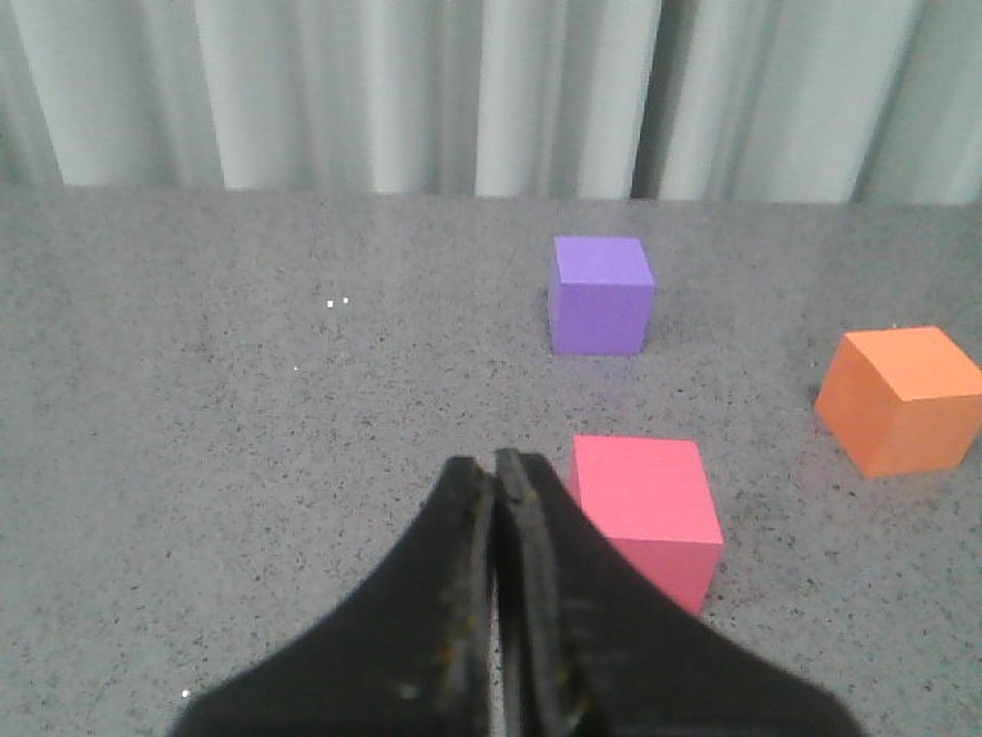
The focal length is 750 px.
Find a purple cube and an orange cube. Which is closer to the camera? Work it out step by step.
Purple cube: pixel (602, 290), depth: about 48.4 cm
Orange cube: pixel (898, 403), depth: about 40.3 cm
Compare the depths: 40.3 < 48.4
Answer: orange cube
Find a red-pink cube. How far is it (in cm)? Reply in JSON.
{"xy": [639, 487], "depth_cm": 34.4}
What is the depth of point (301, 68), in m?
0.658
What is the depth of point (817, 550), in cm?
39.4
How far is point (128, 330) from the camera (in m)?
0.518
